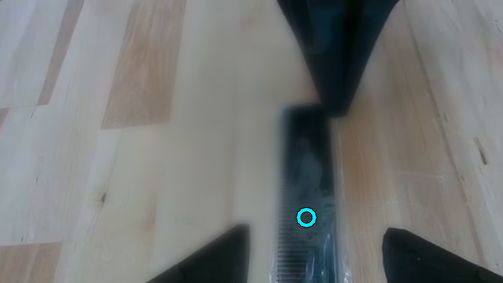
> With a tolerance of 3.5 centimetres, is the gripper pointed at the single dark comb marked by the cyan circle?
yes
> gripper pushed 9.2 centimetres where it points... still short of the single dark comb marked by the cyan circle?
no
